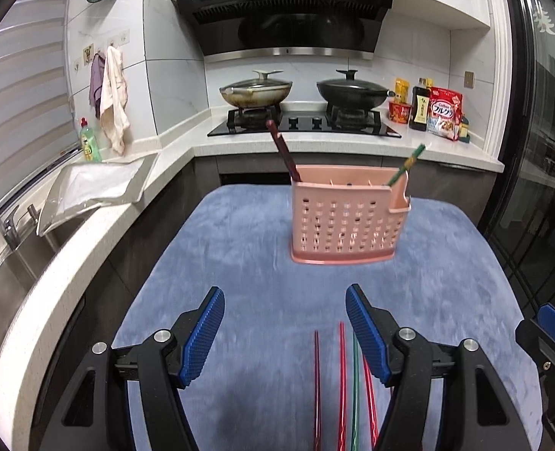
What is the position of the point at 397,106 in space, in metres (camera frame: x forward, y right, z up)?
(0.966, 0.608, 0.605)

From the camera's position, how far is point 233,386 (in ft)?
0.736

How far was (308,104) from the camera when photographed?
3.789 feet

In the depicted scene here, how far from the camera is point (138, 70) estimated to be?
1.936ft

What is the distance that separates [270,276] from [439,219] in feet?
1.375

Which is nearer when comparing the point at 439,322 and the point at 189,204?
the point at 439,322

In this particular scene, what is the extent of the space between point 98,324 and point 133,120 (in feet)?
2.387

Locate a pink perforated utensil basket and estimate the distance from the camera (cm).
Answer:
[346,223], 32.8 cm

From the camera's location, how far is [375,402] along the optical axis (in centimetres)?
19.6

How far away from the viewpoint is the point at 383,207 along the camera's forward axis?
30.9cm

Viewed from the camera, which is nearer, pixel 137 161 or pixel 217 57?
pixel 137 161

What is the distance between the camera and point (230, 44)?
2.984 feet

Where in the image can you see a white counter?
[66, 254]

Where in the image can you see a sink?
(1,296)

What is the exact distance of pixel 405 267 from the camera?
35.8cm

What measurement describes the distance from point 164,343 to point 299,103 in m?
1.313

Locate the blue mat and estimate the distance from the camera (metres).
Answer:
(245, 254), 0.405 metres

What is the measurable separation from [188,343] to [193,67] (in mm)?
1265

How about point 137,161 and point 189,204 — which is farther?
point 189,204

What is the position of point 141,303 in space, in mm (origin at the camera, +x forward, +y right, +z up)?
(318, -221, -125)

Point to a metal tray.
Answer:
(89,189)

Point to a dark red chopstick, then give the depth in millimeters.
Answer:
[283,151], 258 millimeters

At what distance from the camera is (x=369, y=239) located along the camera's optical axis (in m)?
0.348
